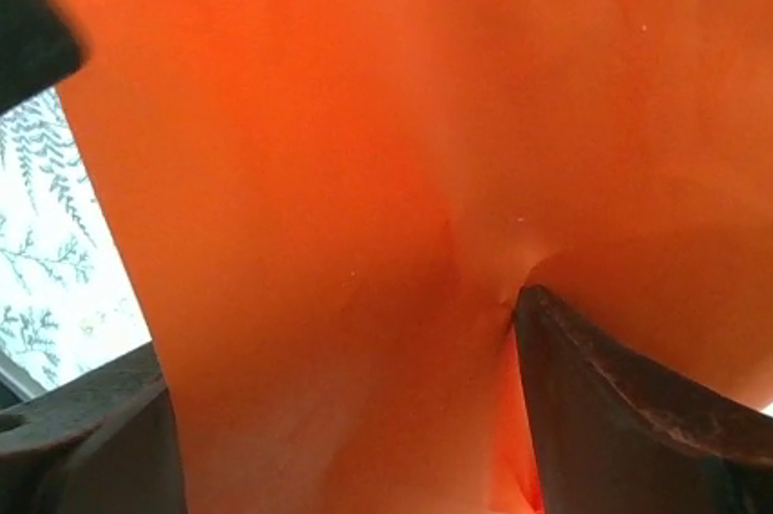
What's the approach-axis offset to the orange paper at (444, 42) from the fingertips? Give it in inches. Answer in JSON. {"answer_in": 0.9}
How far apart sideways are the gripper tips and the orange paper, and in what direction? Give it in inches. Answer in JSON. Positive means right. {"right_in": 0.4}
